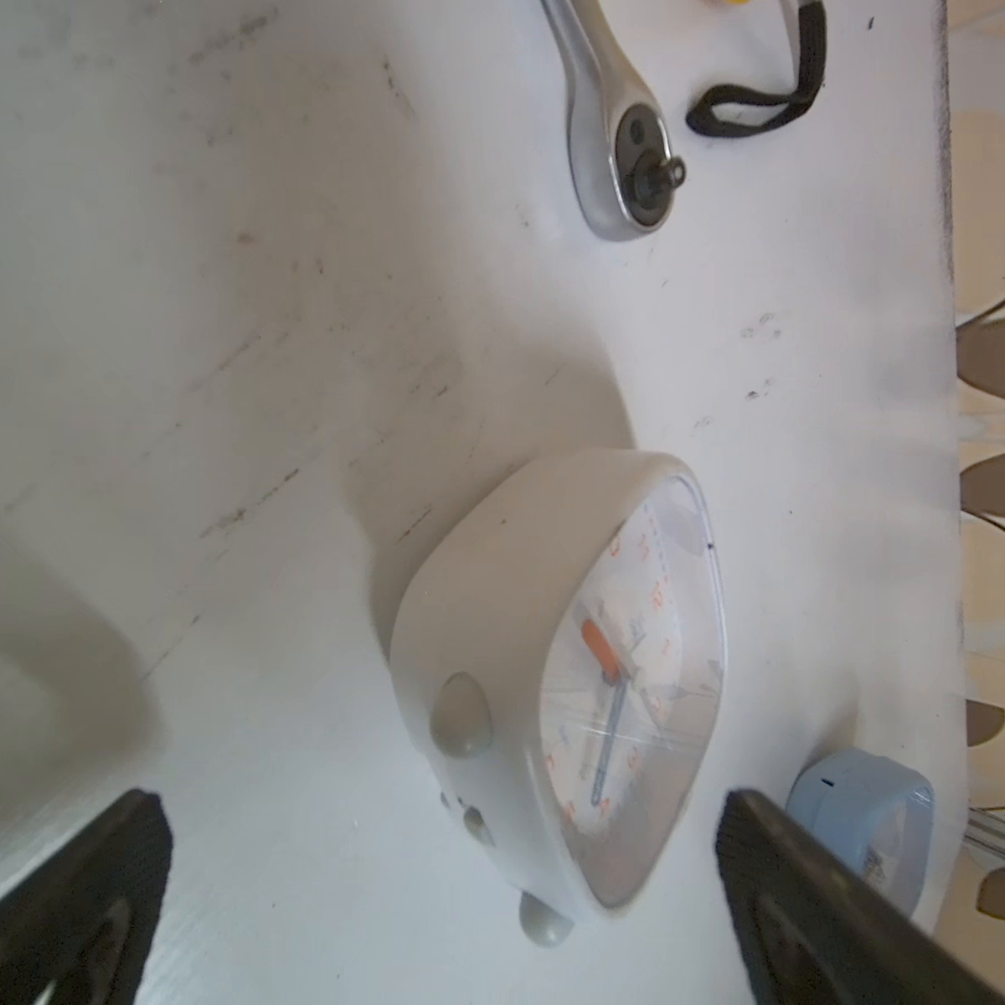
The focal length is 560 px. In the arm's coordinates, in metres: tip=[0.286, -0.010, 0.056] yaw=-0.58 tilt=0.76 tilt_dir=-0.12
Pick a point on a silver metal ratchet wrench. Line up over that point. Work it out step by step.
Silver metal ratchet wrench: at (599, 175)
Going straight down, the gripper lands at: (321, 716)
Gap right in the picture ~ 0.077 m
Gap up in the picture ~ 0.121 m
Picture right, in the arm's axes = (cos(yaw), sin(yaw)) = (cos(-0.58), sin(-0.58)) = (0.836, -0.548)
Picture up, in the arm's axes = (-sin(yaw), cos(yaw)) = (0.548, 0.836)
Move = gap right * picture right + gap up * picture up = 0.077 * (0.836, -0.548) + 0.121 * (0.548, 0.836) = (0.131, 0.059) m
New position = tip + move = (0.286, -0.010) + (0.131, 0.059) = (0.417, 0.049) m
Length of the move = sqrt(0.131**2 + 0.059**2) = 0.144 m
Lined up before moving (within 0.02 m)? 0.144 >= 0.02, so no
